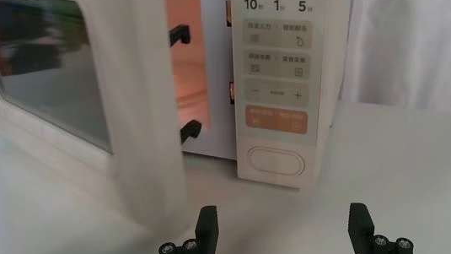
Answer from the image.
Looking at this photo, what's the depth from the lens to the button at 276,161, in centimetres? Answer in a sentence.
The distance between the lens and the button at 276,161 is 32.6 cm.
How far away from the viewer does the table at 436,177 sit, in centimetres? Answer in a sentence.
The estimated depth of the table at 436,177 from the camera is 37.3 cm.
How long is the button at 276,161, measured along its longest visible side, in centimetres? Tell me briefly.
Tip to tip, the button at 276,161 measures about 5.7 cm.
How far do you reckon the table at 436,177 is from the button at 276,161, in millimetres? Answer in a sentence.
Measured point to point, the table at 436,177 and the button at 276,161 are 190 mm apart.
